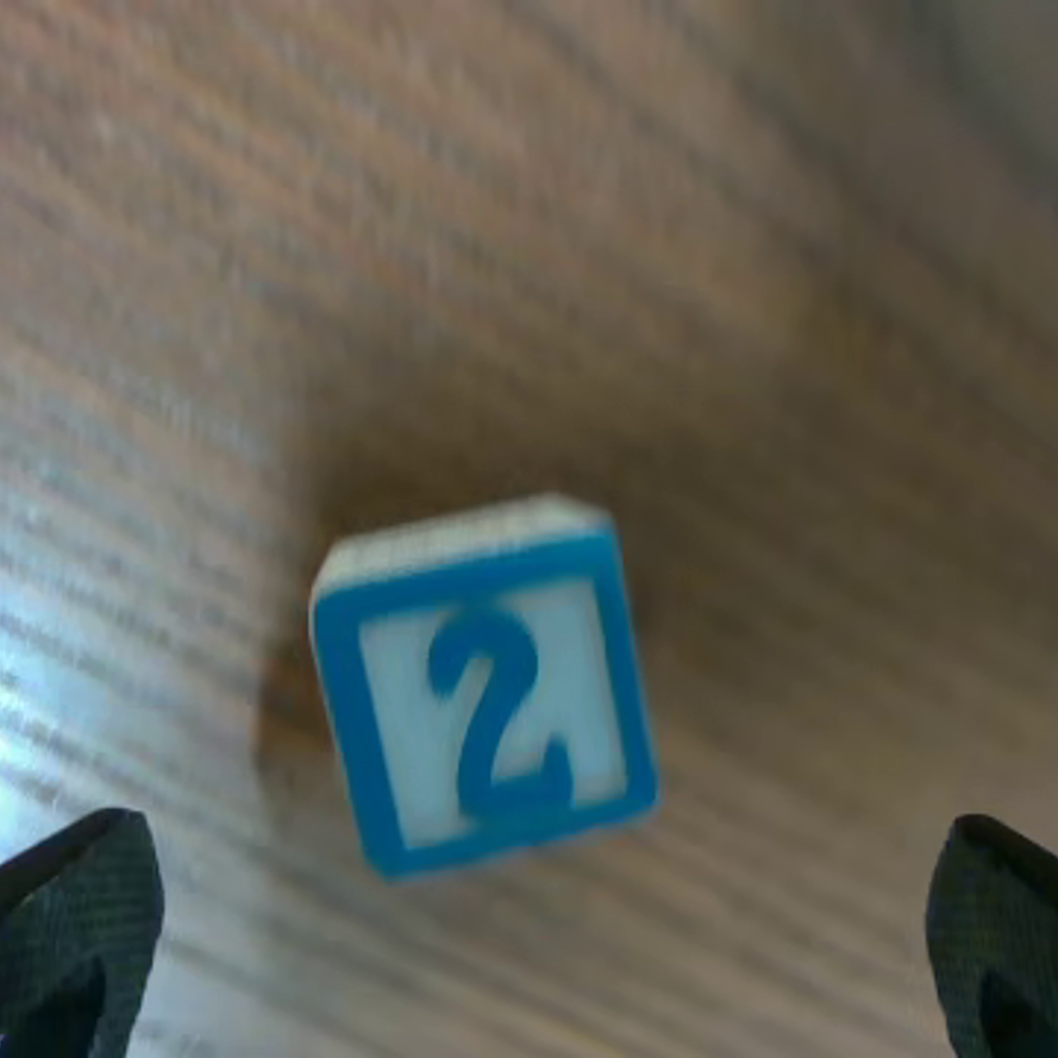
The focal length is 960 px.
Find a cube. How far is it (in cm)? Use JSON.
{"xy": [474, 627], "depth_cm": 9.0}
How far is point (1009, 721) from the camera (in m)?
0.136
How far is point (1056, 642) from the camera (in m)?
0.136
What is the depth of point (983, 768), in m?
0.136
